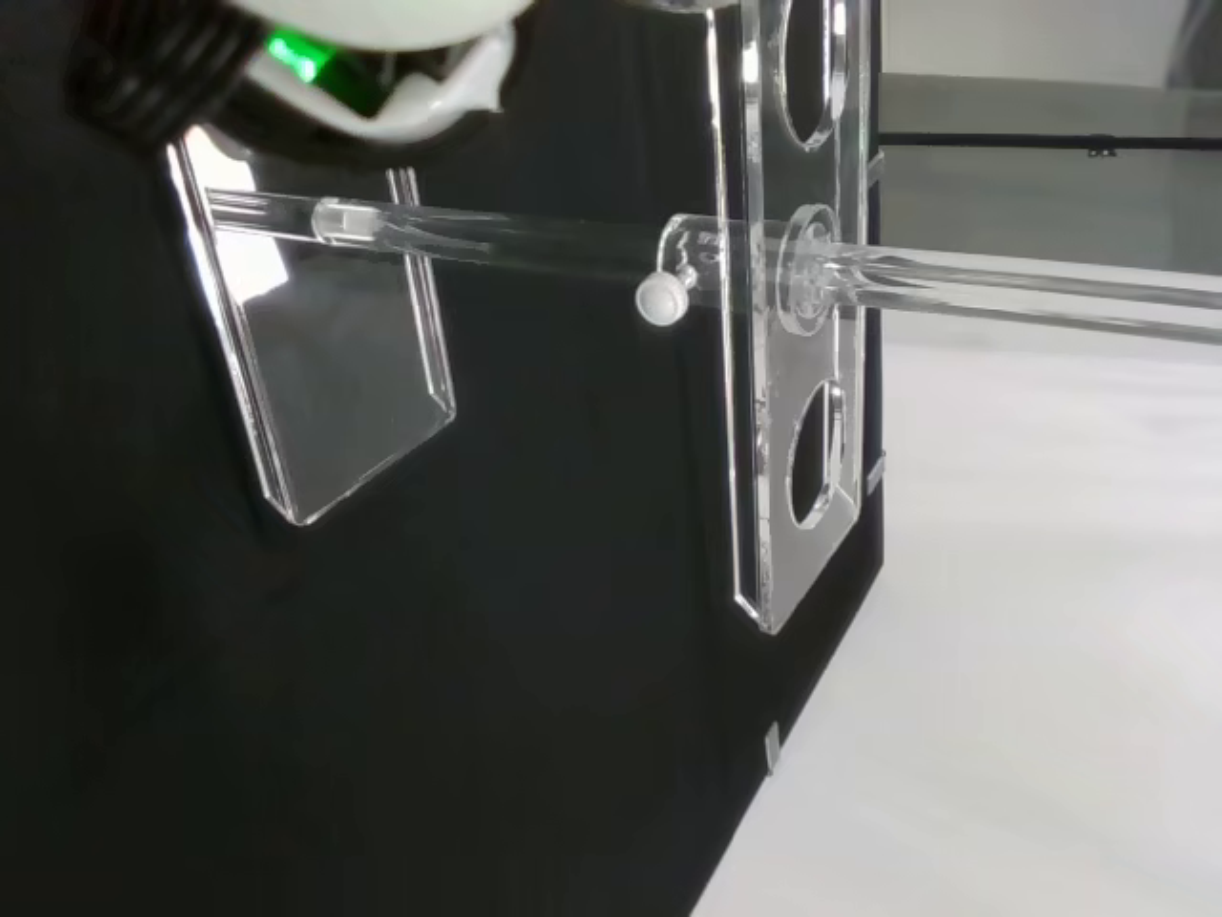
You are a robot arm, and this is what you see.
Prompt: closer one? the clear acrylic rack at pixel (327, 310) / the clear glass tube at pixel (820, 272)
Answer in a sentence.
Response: The clear glass tube is nearer.

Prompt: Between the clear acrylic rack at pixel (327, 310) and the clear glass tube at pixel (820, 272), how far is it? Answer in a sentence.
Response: It's about 185mm.

